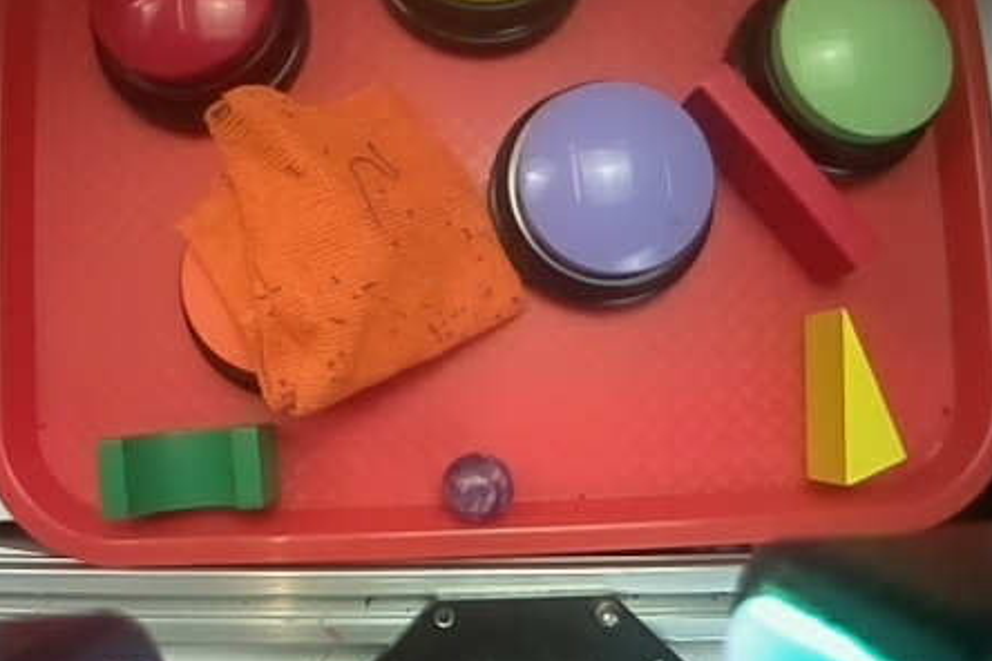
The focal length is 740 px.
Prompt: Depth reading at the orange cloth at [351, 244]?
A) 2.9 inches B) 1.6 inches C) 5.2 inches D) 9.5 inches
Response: D

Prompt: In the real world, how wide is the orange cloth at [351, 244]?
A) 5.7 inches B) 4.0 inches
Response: B

